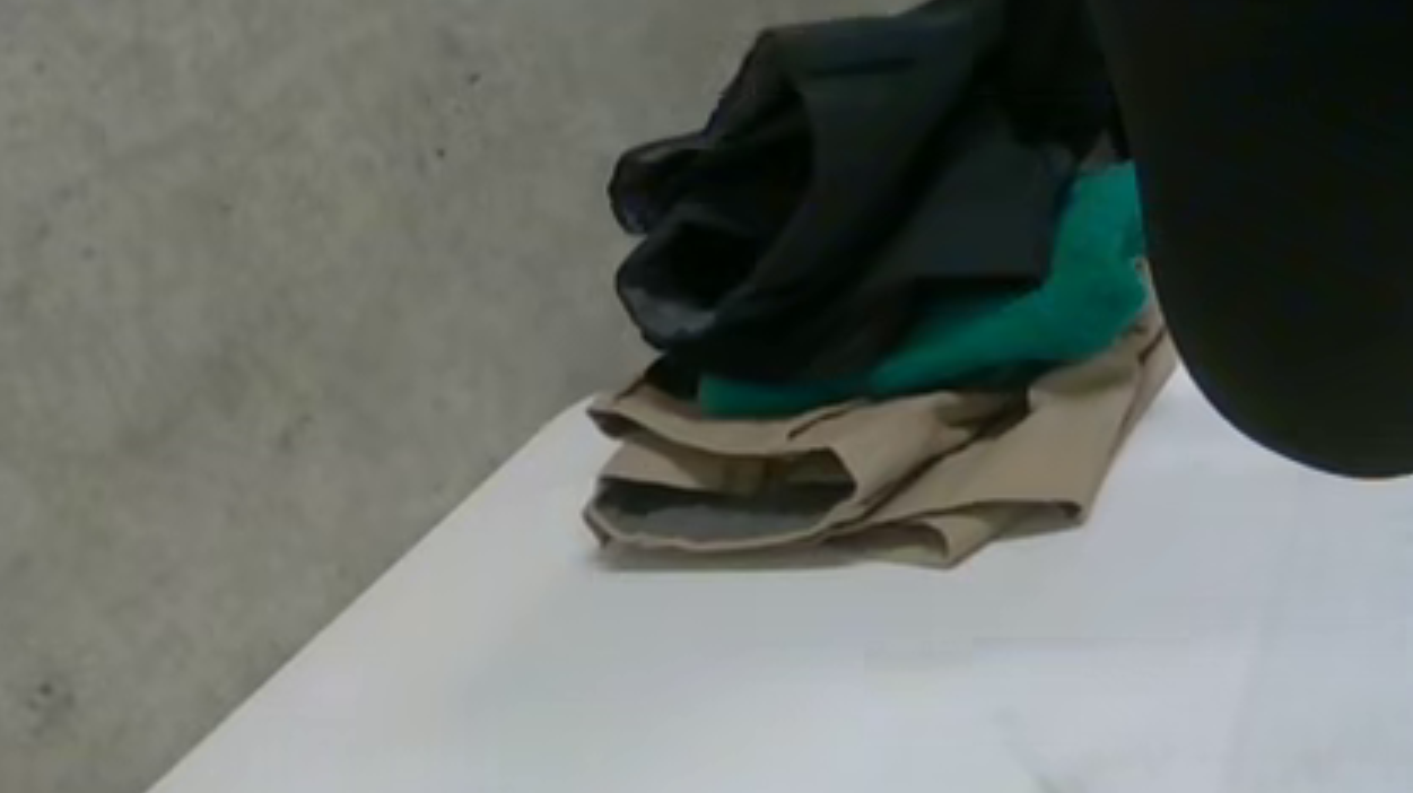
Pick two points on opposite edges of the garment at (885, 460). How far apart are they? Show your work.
Actual size ≈ 24.4 cm
Edges: (591, 500), (1128, 428)
Size in pixels = sqrt((1128 - 591)^2 + (500 - 428)^2) = 542 px
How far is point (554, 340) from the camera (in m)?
1.001
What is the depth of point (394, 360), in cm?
88.8
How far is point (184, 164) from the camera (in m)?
0.808
